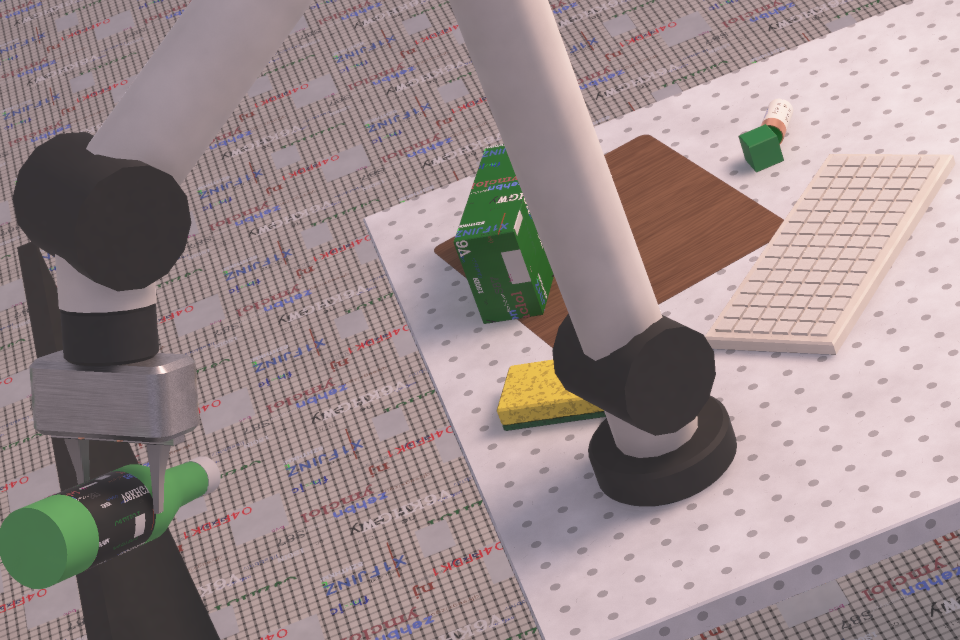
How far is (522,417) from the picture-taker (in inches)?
98.71

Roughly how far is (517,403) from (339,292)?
211.8 centimetres

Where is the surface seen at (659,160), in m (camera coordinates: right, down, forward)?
(0.182, -0.161, 2.839)

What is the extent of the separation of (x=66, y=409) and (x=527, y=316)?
0.69 m

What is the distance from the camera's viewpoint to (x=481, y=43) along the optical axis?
2.15 m

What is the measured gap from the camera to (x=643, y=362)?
7.501 ft

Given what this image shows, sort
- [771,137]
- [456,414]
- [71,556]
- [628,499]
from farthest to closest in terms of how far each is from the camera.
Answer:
1. [771,137]
2. [456,414]
3. [628,499]
4. [71,556]

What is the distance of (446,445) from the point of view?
413.7 centimetres

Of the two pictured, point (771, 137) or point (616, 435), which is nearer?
point (616, 435)

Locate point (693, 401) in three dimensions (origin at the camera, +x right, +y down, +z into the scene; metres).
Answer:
(0.177, 0.068, 2.330)

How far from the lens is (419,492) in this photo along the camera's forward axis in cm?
405.8

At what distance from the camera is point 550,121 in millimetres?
2183

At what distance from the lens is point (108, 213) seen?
2.01m

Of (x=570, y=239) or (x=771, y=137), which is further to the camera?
(x=771, y=137)

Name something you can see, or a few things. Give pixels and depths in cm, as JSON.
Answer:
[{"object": "block", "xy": [761, 148], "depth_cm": 274.9}, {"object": "battery", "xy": [778, 117], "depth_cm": 278.9}]

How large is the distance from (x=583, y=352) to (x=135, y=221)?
0.46 meters

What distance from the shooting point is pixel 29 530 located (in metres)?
2.00

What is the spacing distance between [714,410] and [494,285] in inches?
13.52
